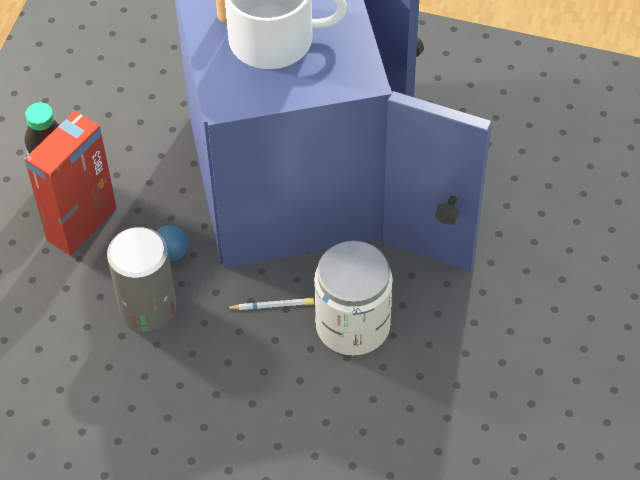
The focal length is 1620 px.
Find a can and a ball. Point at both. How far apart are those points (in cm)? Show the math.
Can: pixel (142, 278), depth ≈ 176.4 cm
Ball: pixel (174, 241), depth ≈ 188.2 cm
Offset in the image plane ≈ 4.7 cm
Depth offset = 188.2 − 176.4 = 11.8 cm
Straight-line distance = √(offset in the image plane² + depth offset²) = √(4.7² + 11.8²) = 12.7 cm
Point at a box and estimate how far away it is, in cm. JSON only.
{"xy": [71, 182], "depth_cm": 183.3}
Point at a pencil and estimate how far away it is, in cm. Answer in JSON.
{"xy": [273, 304], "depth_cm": 187.0}
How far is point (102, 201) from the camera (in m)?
1.917
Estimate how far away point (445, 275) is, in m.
1.898
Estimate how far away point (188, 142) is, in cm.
201.1
